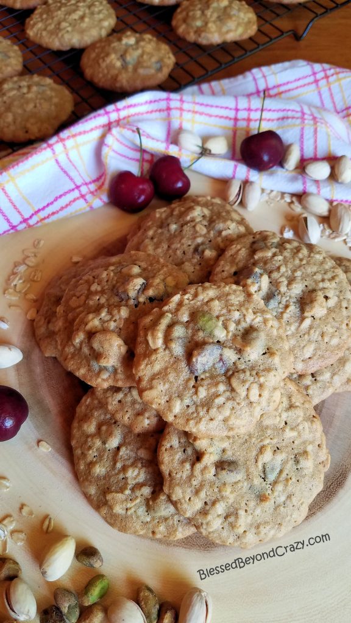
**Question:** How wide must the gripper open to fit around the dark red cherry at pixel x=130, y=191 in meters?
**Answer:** It measures about 0.025m.

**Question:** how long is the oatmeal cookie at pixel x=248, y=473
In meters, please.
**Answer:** I make the oatmeal cookie at pixel x=248, y=473 about 0.073m.

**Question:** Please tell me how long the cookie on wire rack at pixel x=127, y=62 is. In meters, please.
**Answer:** My estimate is 0.063m.

